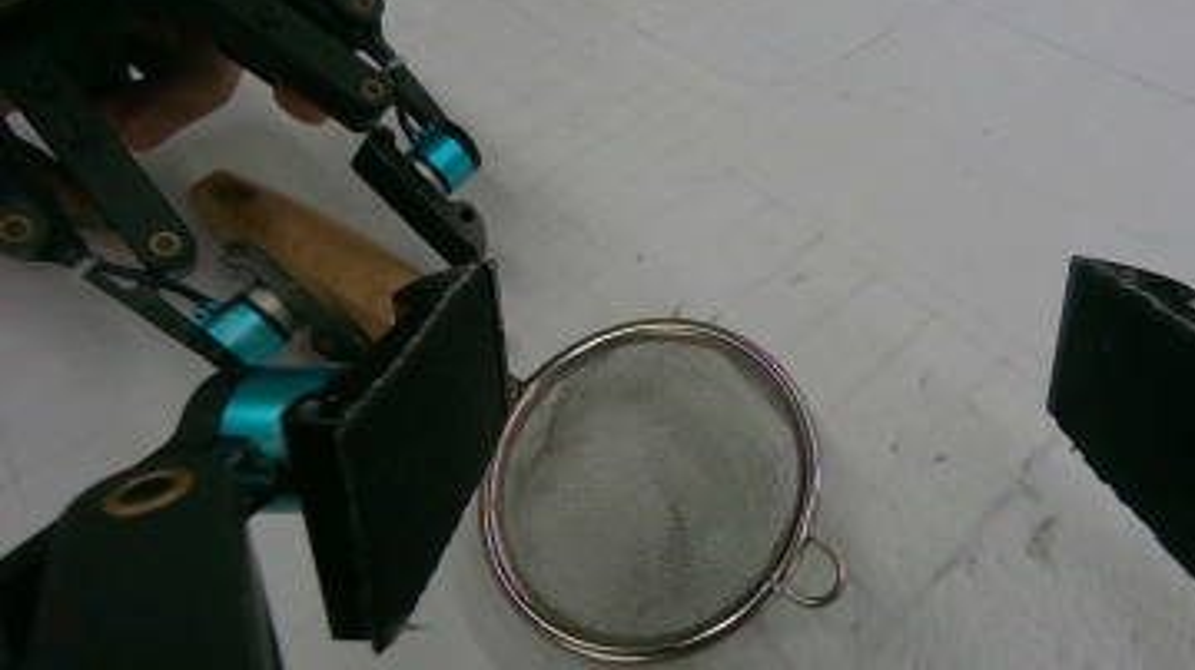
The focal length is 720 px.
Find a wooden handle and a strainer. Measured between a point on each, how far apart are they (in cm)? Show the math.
Wooden handle: pixel (350, 273), depth ≈ 17.5 cm
Strainer: pixel (648, 495), depth ≈ 15.6 cm
Gap across the image ≈ 8.8 cm
Depth gap = 17.5 - 15.6 = 1.9 cm
Distance = √(gap across the image² + depth gap²) = √(8.8² + 1.9²) = 9.0 cm
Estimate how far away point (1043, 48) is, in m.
0.26
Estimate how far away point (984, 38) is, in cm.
26.6
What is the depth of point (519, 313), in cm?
19.1
